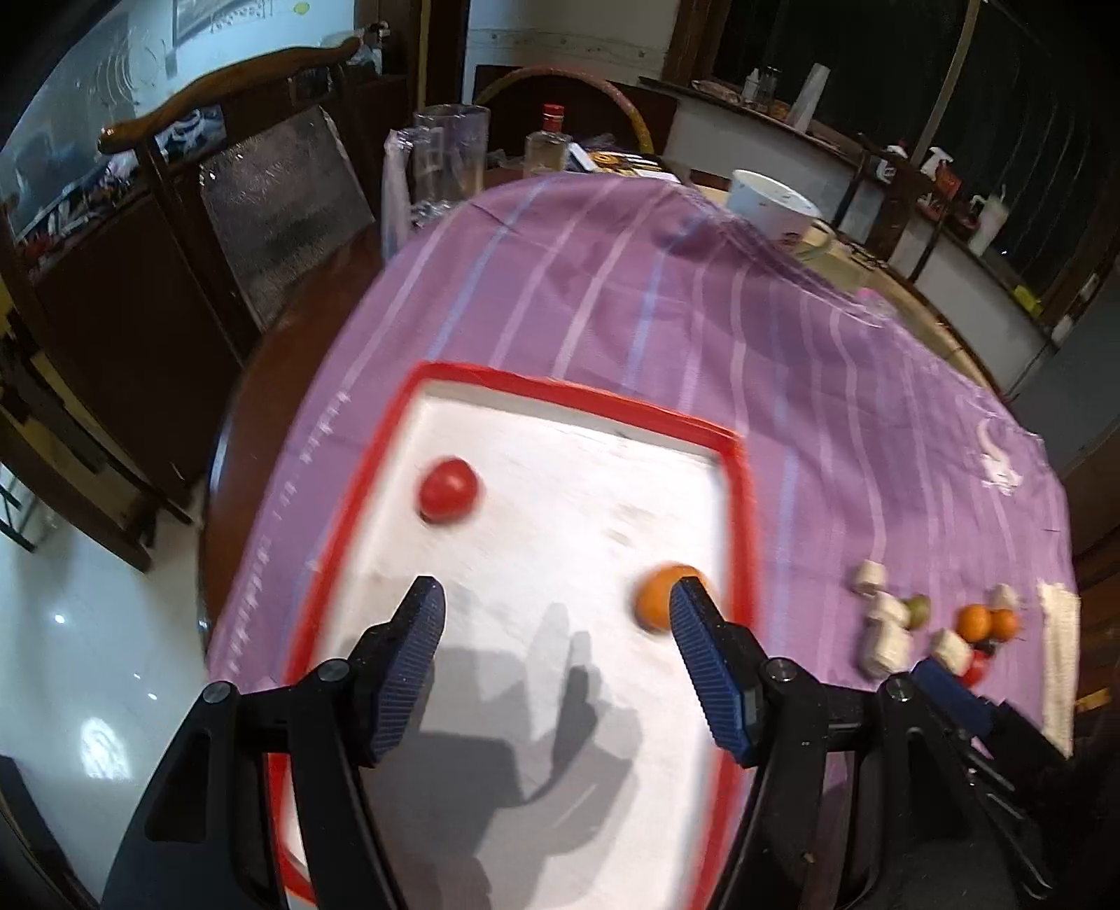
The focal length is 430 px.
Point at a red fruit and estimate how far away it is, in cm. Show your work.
Pixel: (449, 491)
Edges: (422, 518), (471, 469)
Size in the image = sqrt((471 - 422)^2 + (518 - 469)^2) = 69 px
Physical size ≈ 3.5 cm
Distance = focal length * physical size / size in the image = 430 * 3.5 / 69 = 21.8 cm
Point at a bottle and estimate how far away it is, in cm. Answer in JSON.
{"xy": [546, 146], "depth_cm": 45.0}
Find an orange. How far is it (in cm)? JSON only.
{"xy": [651, 607], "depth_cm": 19.1}
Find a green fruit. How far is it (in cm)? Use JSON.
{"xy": [915, 607], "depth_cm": 21.0}
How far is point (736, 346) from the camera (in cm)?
31.4
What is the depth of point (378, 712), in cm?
6.6
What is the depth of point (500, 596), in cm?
20.4
